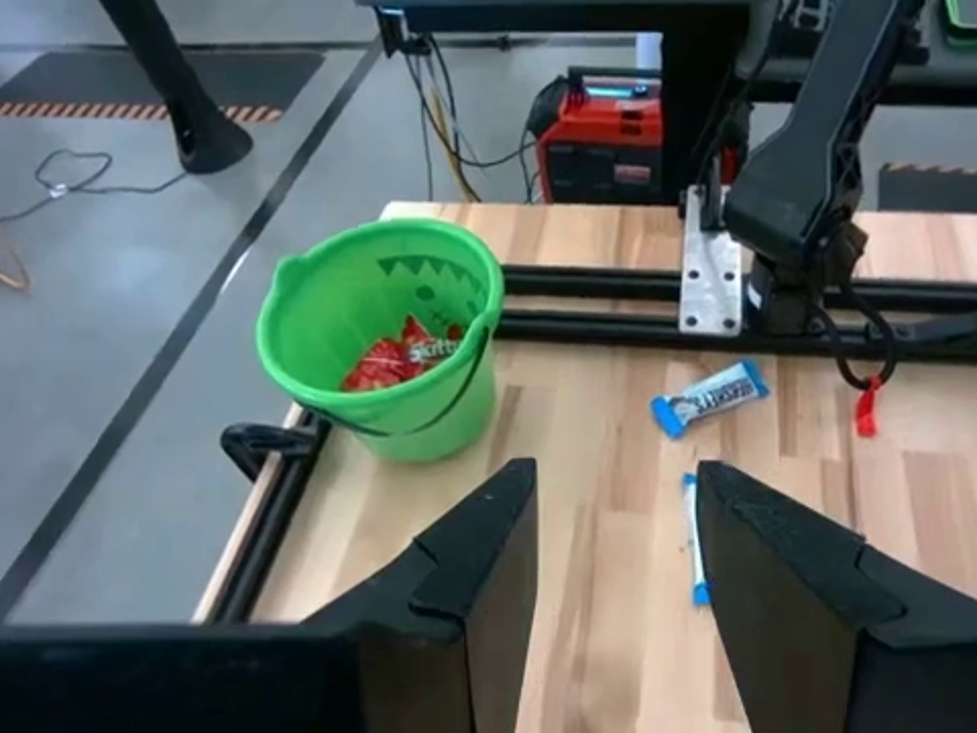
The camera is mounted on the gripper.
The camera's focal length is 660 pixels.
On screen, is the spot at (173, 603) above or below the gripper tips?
below

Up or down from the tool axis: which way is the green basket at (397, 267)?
down

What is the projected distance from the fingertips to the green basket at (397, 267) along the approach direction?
approx. 41.3 cm

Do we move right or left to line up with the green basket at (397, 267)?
left

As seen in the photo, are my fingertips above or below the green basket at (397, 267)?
below

